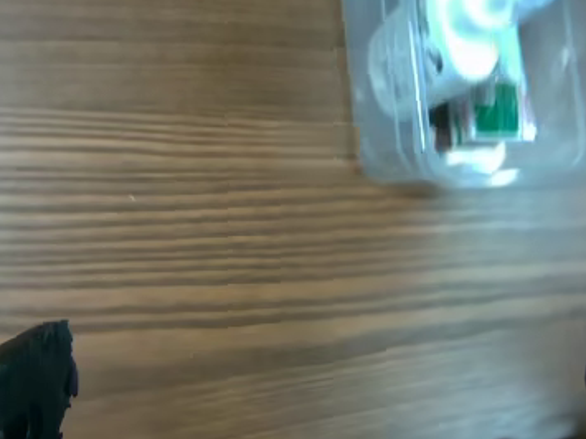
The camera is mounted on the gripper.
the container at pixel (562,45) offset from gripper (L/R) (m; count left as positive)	-0.14
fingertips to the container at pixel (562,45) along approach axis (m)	0.26
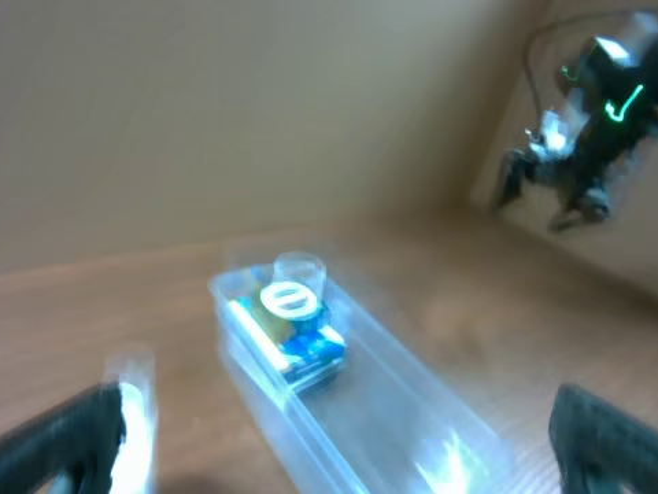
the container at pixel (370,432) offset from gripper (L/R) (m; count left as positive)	-0.03
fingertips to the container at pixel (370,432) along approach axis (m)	0.25
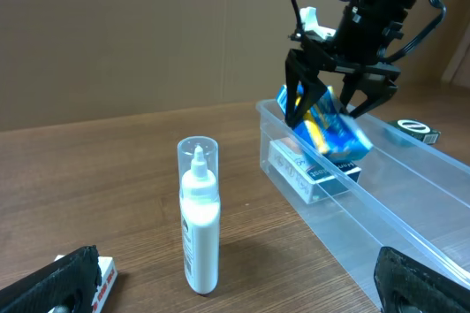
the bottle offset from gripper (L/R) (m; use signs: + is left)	0.03
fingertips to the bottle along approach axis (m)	0.10
